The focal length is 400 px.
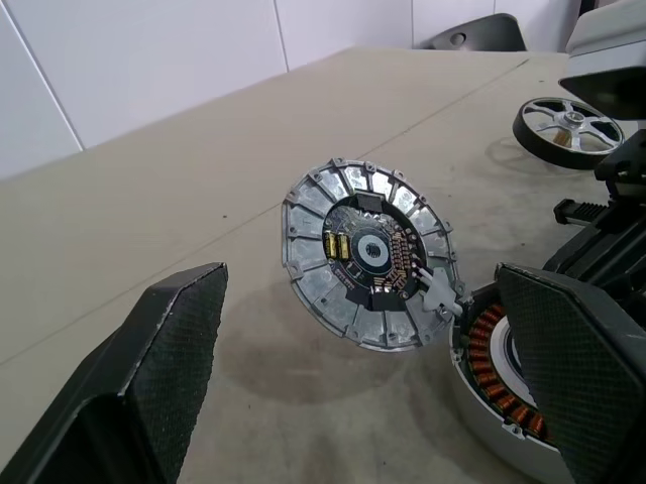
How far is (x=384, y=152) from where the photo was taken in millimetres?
320

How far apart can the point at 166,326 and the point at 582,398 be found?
6.9 cm

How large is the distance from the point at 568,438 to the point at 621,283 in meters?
0.069

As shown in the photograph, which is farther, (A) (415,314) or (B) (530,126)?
(B) (530,126)

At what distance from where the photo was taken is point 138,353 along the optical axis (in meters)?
0.057

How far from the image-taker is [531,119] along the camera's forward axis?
0.258m

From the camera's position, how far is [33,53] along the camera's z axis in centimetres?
37.7

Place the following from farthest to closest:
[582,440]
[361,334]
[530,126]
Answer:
1. [530,126]
2. [361,334]
3. [582,440]

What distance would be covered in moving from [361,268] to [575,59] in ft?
0.331

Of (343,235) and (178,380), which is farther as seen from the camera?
(343,235)

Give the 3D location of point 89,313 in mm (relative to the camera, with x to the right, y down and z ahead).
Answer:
(-121, 36, 203)

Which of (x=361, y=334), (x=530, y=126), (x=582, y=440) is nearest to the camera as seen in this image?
(x=582, y=440)

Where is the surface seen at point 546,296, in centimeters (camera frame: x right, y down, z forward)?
(4.2, 1.0, 7.6)

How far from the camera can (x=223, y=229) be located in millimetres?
248

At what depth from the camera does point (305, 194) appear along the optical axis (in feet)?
0.387

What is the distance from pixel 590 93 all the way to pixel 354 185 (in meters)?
0.085

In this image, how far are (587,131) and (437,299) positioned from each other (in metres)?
0.184

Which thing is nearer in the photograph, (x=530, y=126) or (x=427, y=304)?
(x=427, y=304)

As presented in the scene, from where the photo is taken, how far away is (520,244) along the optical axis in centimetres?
19.6

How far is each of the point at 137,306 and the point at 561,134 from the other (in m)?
0.260

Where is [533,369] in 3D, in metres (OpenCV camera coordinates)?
(0.043, 0.026, 0.082)

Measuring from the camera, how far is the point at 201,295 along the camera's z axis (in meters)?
0.080

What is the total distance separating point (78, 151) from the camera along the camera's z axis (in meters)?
0.431
